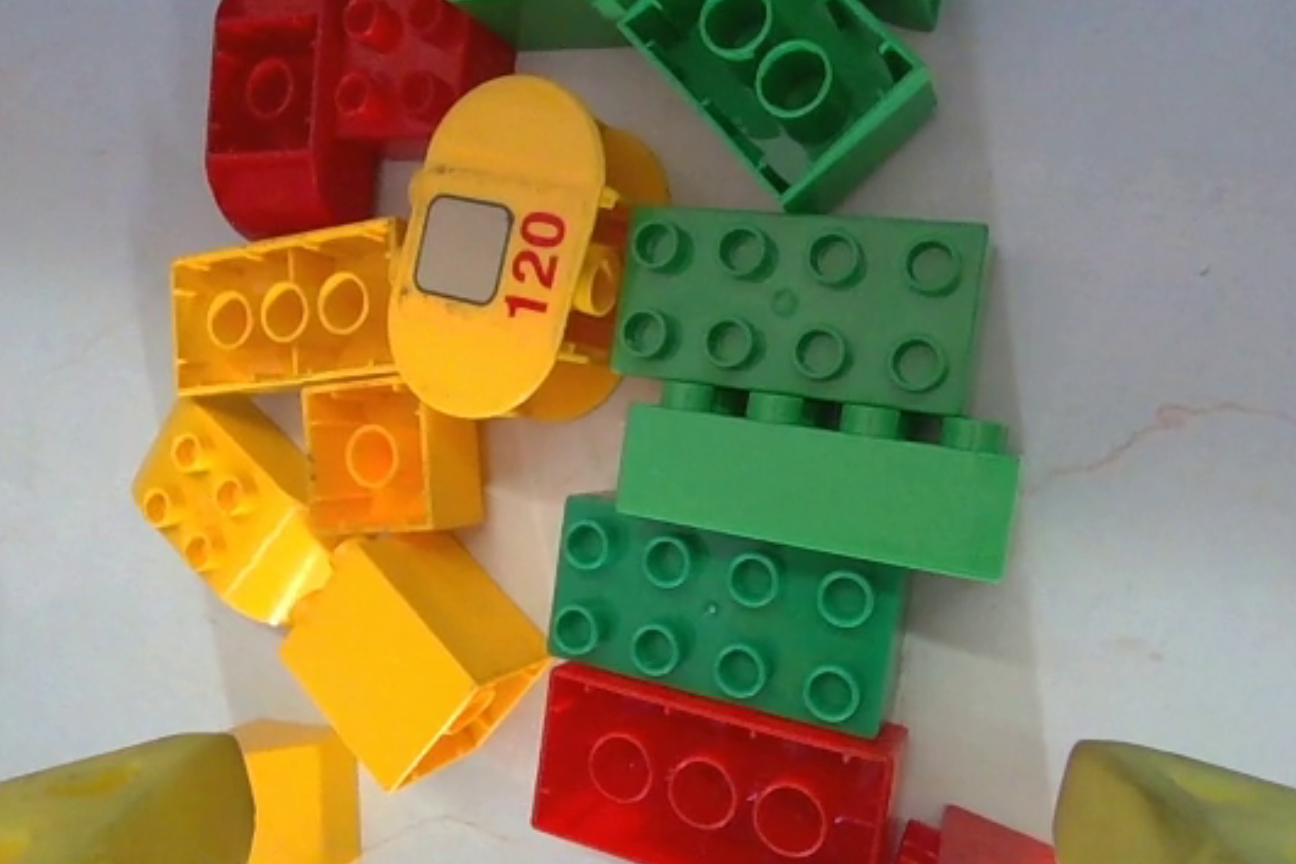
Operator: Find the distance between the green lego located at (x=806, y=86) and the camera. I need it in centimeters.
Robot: 16.8 centimeters
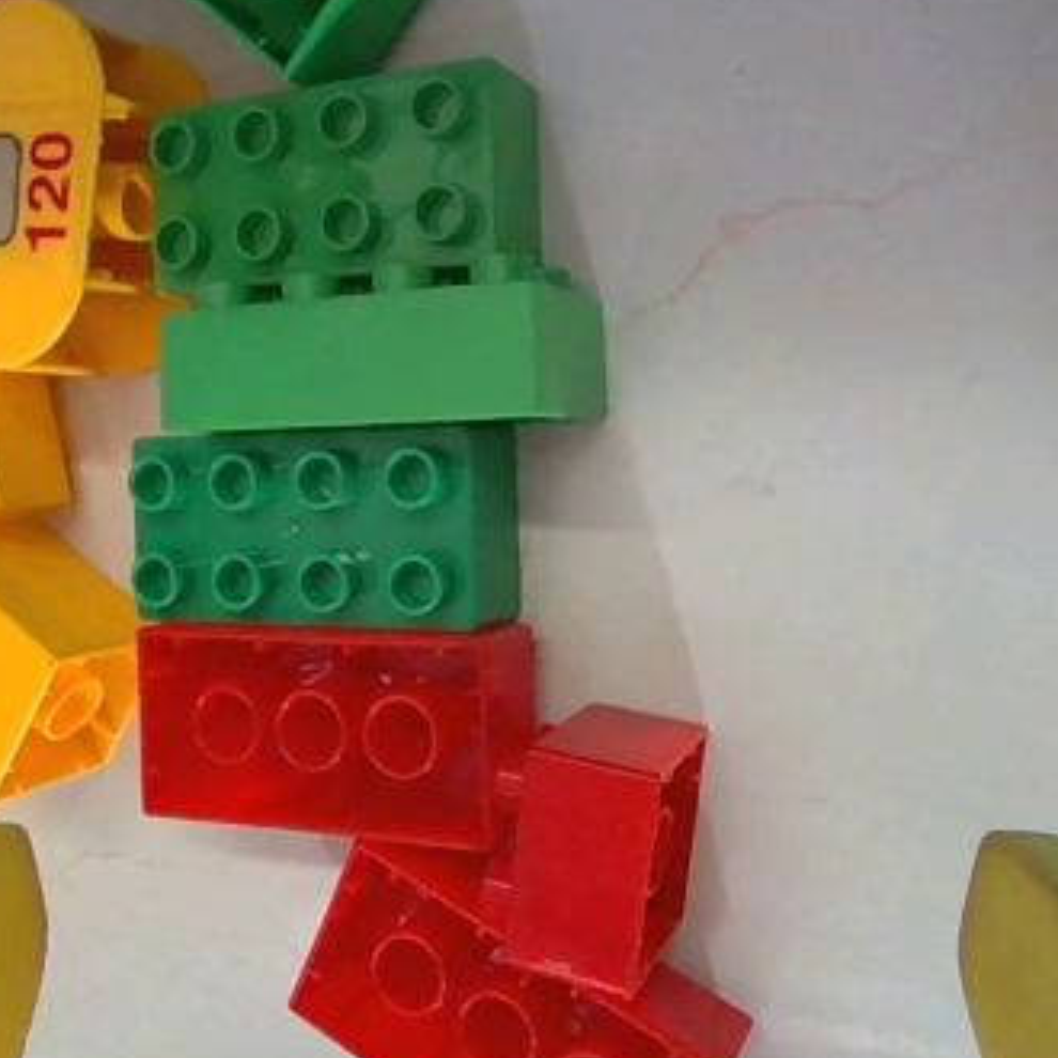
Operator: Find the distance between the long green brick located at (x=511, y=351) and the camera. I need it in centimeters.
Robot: 17.5 centimeters
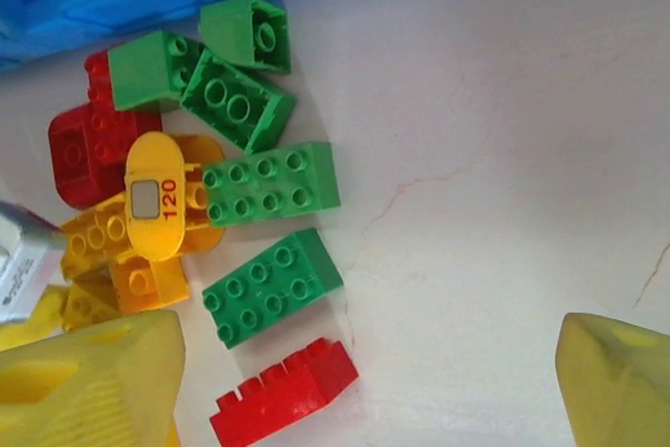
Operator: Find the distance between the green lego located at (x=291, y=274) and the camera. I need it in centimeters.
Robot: 22.9 centimeters
